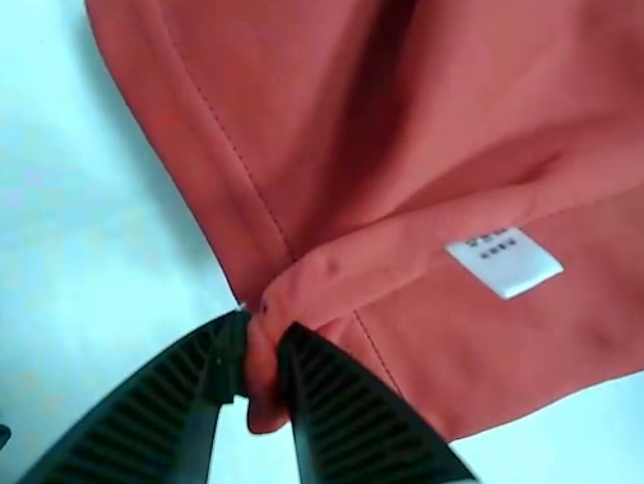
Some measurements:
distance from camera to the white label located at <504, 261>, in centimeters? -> 15.1 centimeters
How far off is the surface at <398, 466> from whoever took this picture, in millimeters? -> 88 millimeters
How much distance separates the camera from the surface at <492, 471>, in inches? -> 7.9 inches
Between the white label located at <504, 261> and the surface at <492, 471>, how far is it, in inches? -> 3.5 inches
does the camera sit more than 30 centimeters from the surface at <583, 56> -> no
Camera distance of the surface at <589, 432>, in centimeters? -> 19.3 centimeters
